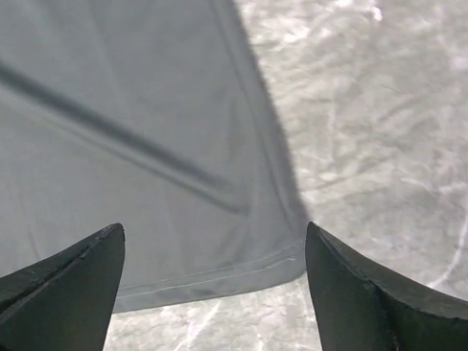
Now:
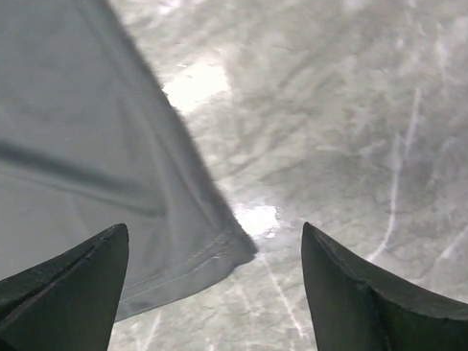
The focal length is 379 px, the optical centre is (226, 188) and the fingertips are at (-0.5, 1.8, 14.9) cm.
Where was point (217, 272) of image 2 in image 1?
[287, 273]
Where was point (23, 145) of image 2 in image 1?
[131, 128]
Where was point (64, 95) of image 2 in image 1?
[182, 92]
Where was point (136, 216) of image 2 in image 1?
[220, 210]
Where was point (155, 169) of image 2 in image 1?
[251, 171]
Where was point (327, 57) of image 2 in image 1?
[427, 103]
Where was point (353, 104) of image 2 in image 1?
[442, 147]
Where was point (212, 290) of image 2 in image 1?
[275, 289]
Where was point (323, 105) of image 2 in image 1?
[415, 143]
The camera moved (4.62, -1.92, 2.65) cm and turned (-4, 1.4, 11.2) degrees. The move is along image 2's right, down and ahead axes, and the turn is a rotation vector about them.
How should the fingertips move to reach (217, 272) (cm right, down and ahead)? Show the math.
In image 1: (287, 273)
Lens distortion: small
Without the rotation = (287, 273) rotated by (4, -1.4, -11.2) degrees = (289, 233)
Shift in x = 289 − 217 = 72 px
Pixels from centre = 289 − 226 = 63 px
Depth = (focal length × move right − pixels from centre × move ahead) / shift = (379 × 4.62 − 63 × 2.65) / 72 = (1750.98 − 166.95) / 72 = 1584.03 / 72 = 22.0 cm
Right of the camera = (x − centre x) × depth / focal length = (217 − 226) × 22.0 / 379 = -0.5 cm
Down from the camera = (y − centre y) × depth / focal length = (272 − 188) × 22.0 / 379 = 4.9 cm
From the fingertips = (right, down, depth) − fingertips = (-0.5, 4.9, 22.0) − (-0.5, 1.8, 14.9) = (0.0, 3.1, 7.1) cm
Between the fingers? no
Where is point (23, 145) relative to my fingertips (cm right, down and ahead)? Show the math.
In image 1: (131, 128)
Lens distortion: small
Without the rotation = (131, 128) rotated by (4, -1.4, -11.2) degrees = (107, 121)
Shift in x = 107 − 23 = 84 px
Pixels from centre = 107 − 226 = -119 px
Depth = (focal length × move right − pixels from centre × move ahead) / shift = (379 × 4.62 − (-119) × 2.65) / 84 = (1750.98 − (-315.35)) / 84 = 2066.33 / 84 = 24.6 cm
Right of the camera ≈ -13.4 cm
Down from the camera ≈ -2.8 cm
From the fingertips = (right, down, depth) − fingertips = (-13.4, -2.8, 24.6) − (-0.5, 1.8, 14.9) = (-12.9, -4.6, 9.7) cm
Between the fingers? no
